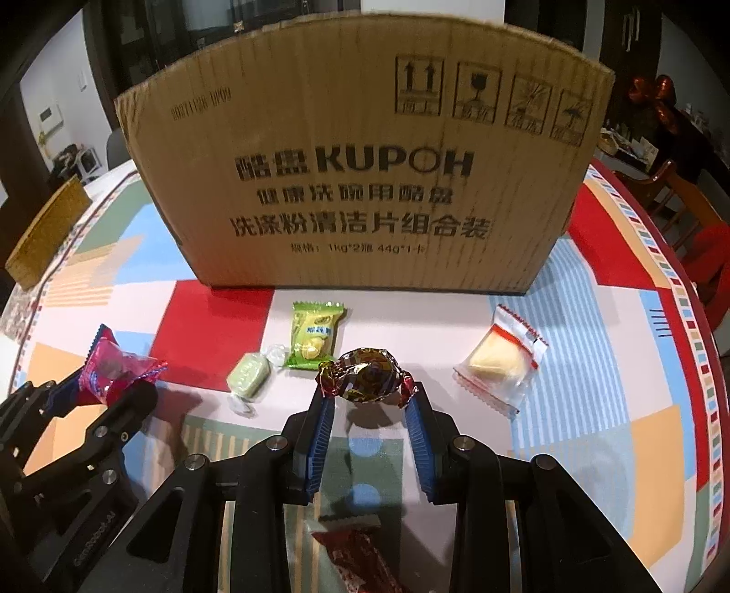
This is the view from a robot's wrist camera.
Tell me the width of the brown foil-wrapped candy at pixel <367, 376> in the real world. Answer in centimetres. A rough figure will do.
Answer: 2 cm wide.
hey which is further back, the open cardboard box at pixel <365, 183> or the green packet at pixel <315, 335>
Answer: Looks like the green packet.
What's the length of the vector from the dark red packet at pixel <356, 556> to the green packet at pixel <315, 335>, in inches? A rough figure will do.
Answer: Estimated: 5 in.
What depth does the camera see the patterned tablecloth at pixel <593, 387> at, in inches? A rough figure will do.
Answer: That's 5 in.
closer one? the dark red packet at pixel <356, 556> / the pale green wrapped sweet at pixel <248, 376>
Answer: I'd say the dark red packet.
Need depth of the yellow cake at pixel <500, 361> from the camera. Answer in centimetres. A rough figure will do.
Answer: Its depth is about 14 cm.
